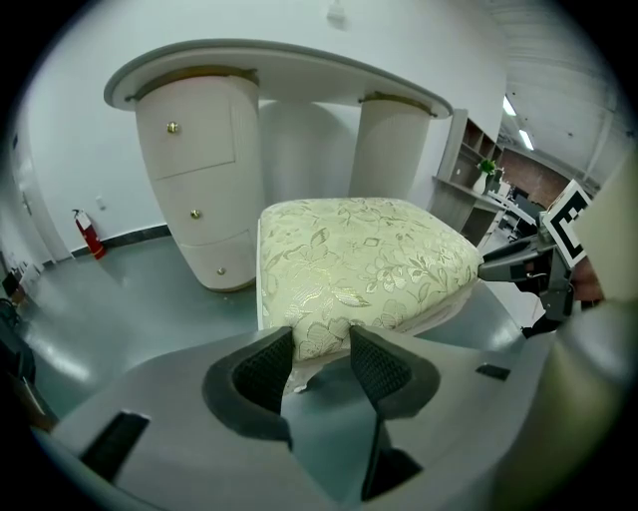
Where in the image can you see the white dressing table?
(279, 80)

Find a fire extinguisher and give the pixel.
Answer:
(88, 235)

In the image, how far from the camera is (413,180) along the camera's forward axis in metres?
0.559

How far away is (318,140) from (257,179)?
0.513 meters

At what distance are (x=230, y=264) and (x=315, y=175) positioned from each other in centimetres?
69.5

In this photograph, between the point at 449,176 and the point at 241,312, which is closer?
the point at 241,312

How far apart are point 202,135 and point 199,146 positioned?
0.028 meters

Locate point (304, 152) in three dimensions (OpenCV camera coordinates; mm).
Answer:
(-93, -577, 755)

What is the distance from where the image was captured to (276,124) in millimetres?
622

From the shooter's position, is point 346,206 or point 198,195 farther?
point 198,195

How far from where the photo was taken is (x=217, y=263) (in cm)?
49.5

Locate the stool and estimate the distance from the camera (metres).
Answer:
(358,260), 0.147 metres

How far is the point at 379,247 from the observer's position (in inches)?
6.24

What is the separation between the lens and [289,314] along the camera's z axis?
0.382 ft

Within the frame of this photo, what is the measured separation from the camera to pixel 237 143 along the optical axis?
327 mm

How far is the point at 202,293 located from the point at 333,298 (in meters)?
0.684

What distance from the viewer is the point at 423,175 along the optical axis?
1.004 metres

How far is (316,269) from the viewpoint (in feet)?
0.457

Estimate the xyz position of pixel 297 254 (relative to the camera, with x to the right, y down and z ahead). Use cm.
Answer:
(-2.3, 0.0, 14.8)

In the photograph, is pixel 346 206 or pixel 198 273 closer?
pixel 346 206
